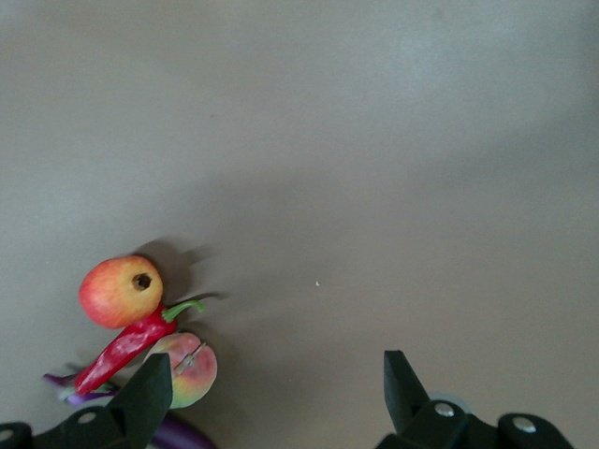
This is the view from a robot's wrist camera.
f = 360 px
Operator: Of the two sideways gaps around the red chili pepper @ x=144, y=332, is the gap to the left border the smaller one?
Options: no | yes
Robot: yes
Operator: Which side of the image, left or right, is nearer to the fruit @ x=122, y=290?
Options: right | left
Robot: left
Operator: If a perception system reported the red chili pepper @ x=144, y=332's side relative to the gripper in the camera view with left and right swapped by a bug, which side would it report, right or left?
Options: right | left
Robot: right
